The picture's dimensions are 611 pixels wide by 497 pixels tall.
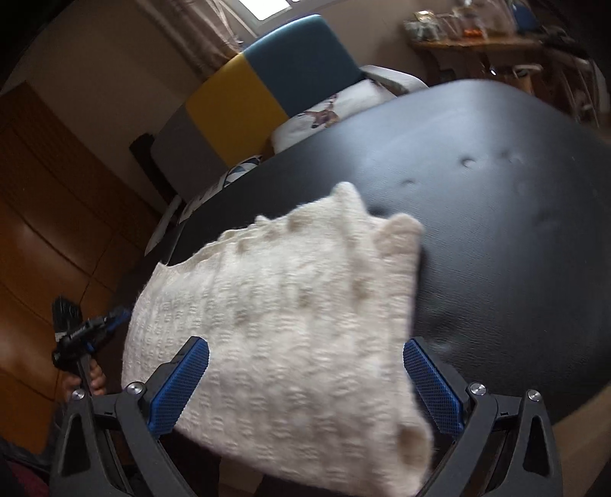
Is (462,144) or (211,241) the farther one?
(211,241)

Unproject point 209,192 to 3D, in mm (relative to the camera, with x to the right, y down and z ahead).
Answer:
(-413, -324, 929)

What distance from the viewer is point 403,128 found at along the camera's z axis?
0.298 meters

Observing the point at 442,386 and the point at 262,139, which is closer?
the point at 442,386

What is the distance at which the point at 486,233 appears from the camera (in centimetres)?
15.6

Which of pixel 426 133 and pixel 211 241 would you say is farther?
pixel 211 241

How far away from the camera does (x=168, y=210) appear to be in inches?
42.60

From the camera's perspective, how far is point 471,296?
14.2cm

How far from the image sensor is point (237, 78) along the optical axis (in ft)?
2.364

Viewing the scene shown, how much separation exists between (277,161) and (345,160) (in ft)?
0.656

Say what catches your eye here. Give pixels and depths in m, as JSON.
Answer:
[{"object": "yellow-and-teal chair", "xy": [274, 80], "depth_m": 0.720}]

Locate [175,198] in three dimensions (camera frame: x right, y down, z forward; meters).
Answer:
(-0.726, -0.385, 1.143)

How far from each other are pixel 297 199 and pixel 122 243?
1.452 meters

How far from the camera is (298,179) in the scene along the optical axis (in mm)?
377

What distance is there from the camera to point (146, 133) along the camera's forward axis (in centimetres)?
101.1

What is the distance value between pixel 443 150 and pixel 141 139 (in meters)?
1.489

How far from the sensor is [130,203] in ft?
4.264

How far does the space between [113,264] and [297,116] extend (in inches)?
52.10
